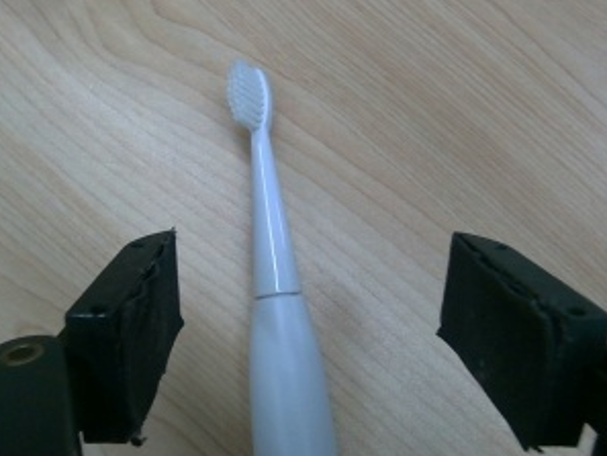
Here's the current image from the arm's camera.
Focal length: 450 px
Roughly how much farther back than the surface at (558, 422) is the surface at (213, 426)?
68 mm
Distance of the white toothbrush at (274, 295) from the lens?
139 mm
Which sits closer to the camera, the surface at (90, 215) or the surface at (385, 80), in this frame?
The surface at (90, 215)
